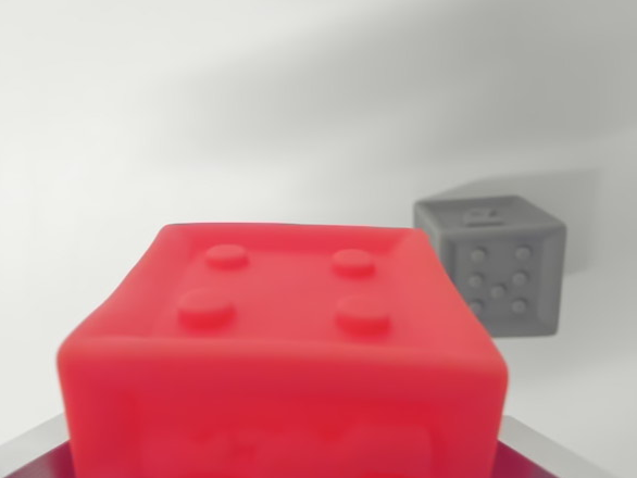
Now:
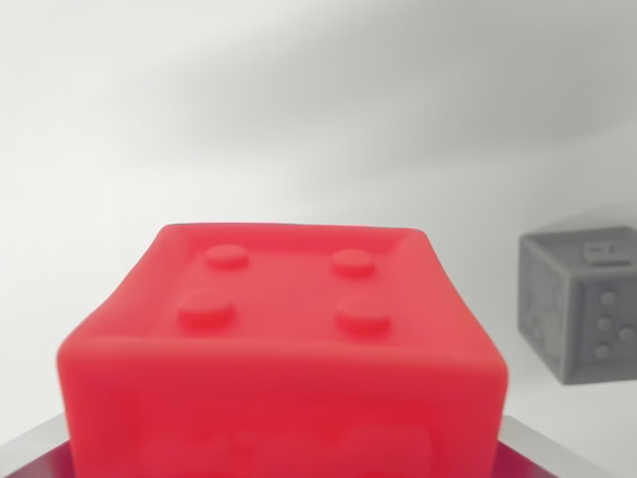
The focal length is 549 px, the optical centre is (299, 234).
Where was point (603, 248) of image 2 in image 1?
[485, 212]
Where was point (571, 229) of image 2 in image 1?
[462, 197]
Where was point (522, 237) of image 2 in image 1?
[416, 203]
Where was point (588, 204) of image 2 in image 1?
[478, 173]
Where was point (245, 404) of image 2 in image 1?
moved
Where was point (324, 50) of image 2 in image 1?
[221, 13]
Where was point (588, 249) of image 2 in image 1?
[470, 213]
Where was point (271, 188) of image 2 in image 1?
[173, 148]
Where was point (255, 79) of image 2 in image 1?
[155, 40]
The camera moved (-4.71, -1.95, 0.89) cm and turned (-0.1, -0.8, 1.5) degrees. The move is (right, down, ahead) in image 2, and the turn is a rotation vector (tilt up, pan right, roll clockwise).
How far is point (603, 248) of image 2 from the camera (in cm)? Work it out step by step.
Same point in image 1: (485, 212)
Lens distortion: small
Corrected for the turn = (485, 212) rotated by (0.1, 0.8, -1.5) degrees = (493, 206)
Disparity in x = 493 - 603 = -110 px
Pixels from centre = 493 - 299 = 194 px
Depth = (focal length × move right - pixels from centre × move ahead) / disparity = (549 × (-4.71) - 194 × 0.89) / (-110) = (-2585.79 - 172.66) / (-110) = -2758.45 / (-110) = 25.1 cm
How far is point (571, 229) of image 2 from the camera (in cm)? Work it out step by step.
Same point in image 1: (462, 197)
Lens distortion: small
Corrected for the turn = (462, 197) rotated by (0.1, 0.8, -1.5) degrees = (469, 192)
Disparity in x = 469 - 571 = -102 px
Pixels from centre = 469 - 299 = 170 px
Depth = (focal length × move right - pixels from centre × move ahead) / disparity = (549 × (-4.71) - 170 × 0.89) / (-102) = (-2585.79 - 151.3) / (-102) = -2737.09 / (-102) = 26.8 cm
